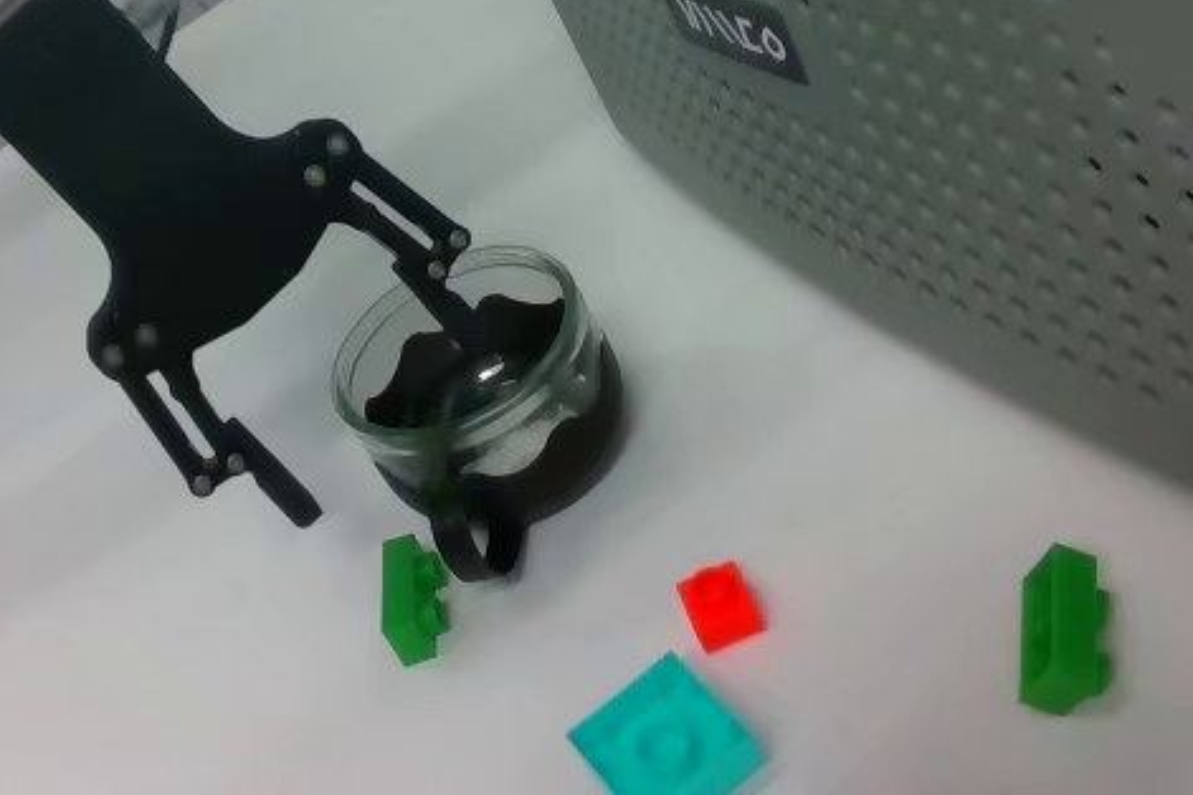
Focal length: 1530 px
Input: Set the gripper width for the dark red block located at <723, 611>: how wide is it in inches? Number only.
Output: 0.6
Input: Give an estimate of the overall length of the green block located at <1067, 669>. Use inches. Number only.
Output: 1.4
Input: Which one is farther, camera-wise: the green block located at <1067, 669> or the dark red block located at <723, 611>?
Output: dark red block
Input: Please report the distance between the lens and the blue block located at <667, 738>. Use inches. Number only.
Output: 13.7
